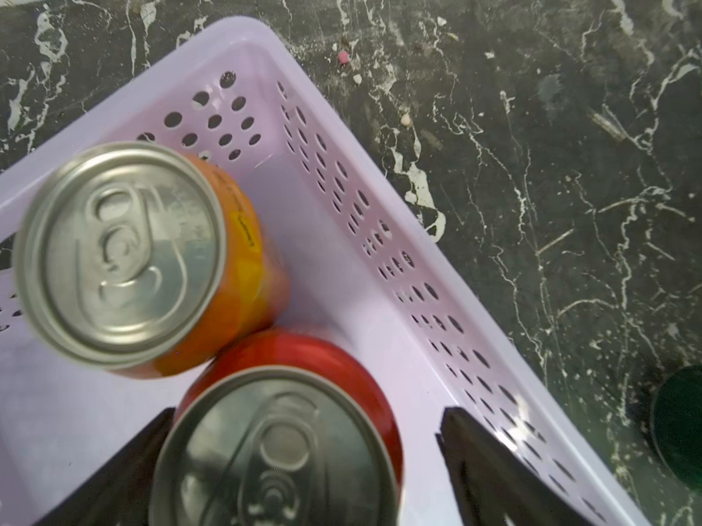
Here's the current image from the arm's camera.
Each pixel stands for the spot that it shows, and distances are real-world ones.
Query: Between the spot at (x=266, y=289) and the spot at (x=38, y=252), how far is it? Roughly is fine. Don't use digits.
Result: Six centimetres
Query: distance from camera to the spot at (x=266, y=289)? Roughly is fine. Don't use digits.
Result: Ten centimetres
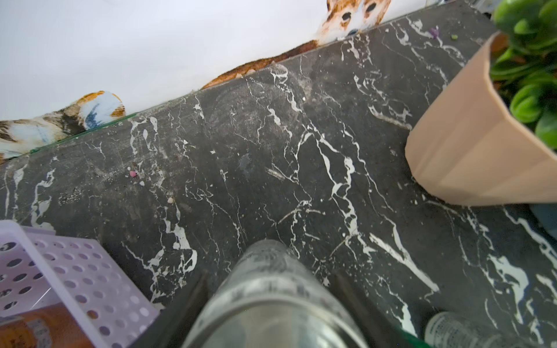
Query: Between the spot at (x=498, y=52) and the spot at (x=473, y=299), how far is it? Roughly is fine. Don't use digits.
Result: Twenty-two centimetres
Query: distance from camera to the spot at (x=441, y=87)? Roughly is fine. Don't use digits.
Result: Twenty-eight centimetres
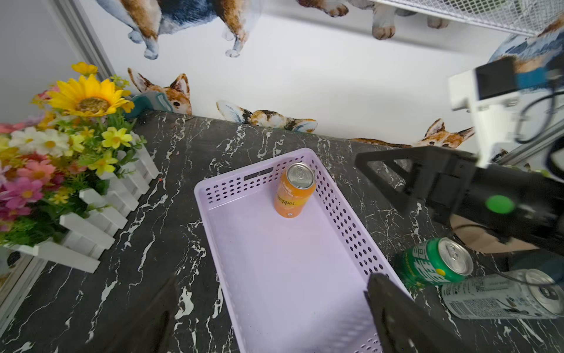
Query: Between the spot at (x=106, y=182) and the spot at (x=483, y=23), how far is it? Roughly is fine. Don't use digits.
Result: Fifty-eight centimetres
Query: distance from camera to the spot at (x=429, y=97)? Roughly is fine. Don't use digits.
Result: Fifty centimetres
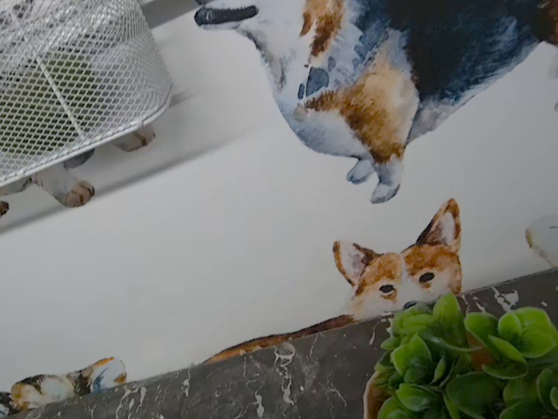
Query: Between the spot at (x=45, y=348) and the spot at (x=232, y=212), how far is it? Roughly is fine. Don't use digits.
Result: Thirty-four centimetres
Query: distance from camera to the spot at (x=45, y=348)? Roughly is fine. Don't use digits.
Result: Fifty-eight centimetres
